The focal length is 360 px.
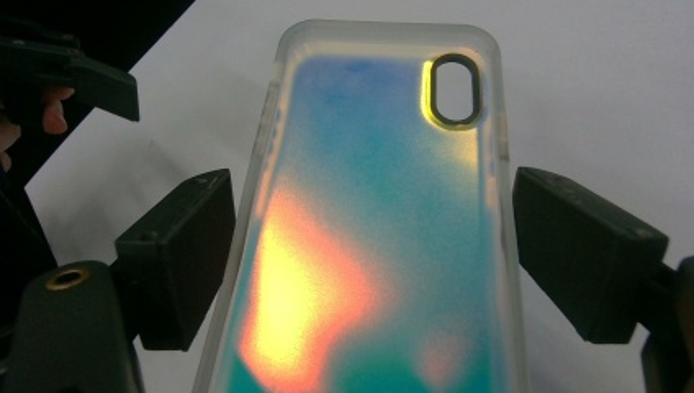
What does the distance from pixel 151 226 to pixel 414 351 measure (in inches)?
2.25

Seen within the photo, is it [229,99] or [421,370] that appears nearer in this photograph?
[421,370]

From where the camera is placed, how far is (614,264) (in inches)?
2.65

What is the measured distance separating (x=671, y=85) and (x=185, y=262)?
8.44 inches

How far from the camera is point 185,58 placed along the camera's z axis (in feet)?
1.23

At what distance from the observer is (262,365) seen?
7.4 centimetres

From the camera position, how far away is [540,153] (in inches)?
6.87

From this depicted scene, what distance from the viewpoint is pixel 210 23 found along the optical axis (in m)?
0.39

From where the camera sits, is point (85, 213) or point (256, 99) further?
point (85, 213)

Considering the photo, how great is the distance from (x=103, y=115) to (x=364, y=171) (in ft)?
1.37

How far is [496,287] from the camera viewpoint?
0.250ft

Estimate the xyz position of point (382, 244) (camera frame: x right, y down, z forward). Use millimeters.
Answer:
(8, 11, 84)

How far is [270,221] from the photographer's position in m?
0.09

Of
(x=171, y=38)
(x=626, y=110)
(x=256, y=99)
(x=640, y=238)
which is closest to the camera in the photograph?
(x=640, y=238)

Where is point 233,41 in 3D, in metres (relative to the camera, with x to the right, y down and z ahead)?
(-0.112, -0.153, 0.351)

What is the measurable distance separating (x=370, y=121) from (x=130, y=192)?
0.29 m

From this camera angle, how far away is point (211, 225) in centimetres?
7.8
